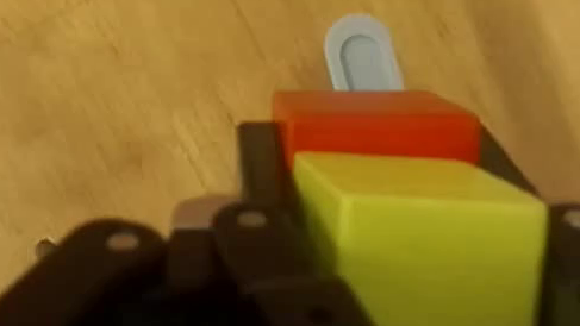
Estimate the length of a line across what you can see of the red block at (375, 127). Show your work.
Physical size ≈ 3.6 cm
Edge pixels: (278, 130), (481, 125)
Size in pixels = √((481 - 278)² + (130 - 125)²) = 203 px
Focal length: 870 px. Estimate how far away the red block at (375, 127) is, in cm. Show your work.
Distance from the camera = focal length · physical size / size in pixels = 870 · 3.6 / 203 = 15.4 cm
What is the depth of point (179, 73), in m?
0.31
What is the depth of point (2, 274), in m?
0.34
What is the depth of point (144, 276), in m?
0.11
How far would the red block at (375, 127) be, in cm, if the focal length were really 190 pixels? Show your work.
Distance from the camera = focal length · physical size / size in pixels = 190 · 3.6 / 203 = 3.4 cm
